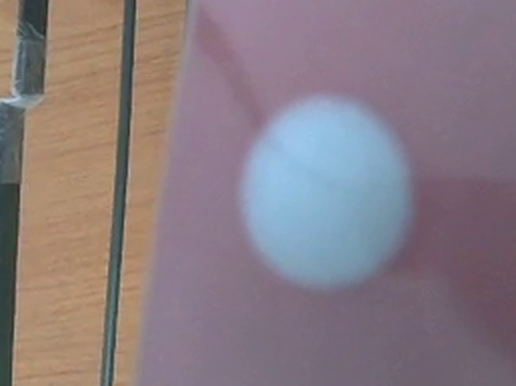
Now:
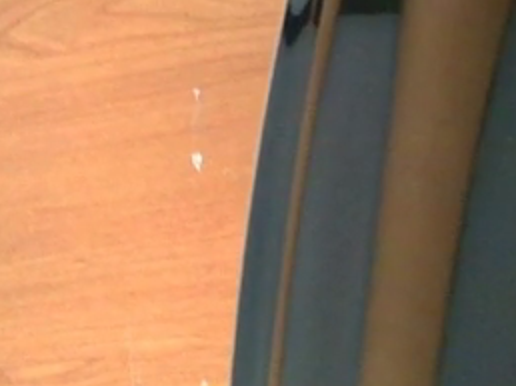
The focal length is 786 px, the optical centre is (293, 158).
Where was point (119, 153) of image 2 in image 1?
out of view
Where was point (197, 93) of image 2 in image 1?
out of view
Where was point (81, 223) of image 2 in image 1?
out of view
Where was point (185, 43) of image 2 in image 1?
out of view
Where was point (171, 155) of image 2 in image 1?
out of view
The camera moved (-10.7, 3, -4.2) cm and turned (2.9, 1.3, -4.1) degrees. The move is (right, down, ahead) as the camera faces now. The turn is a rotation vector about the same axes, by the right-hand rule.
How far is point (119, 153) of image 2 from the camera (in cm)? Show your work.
In image 1: out of view, so can't triangulate
Depth by eye ≈ 40.4 cm
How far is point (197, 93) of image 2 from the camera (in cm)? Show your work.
In image 1: out of view, so can't triangulate
Depth by eye ≈ 39.3 cm
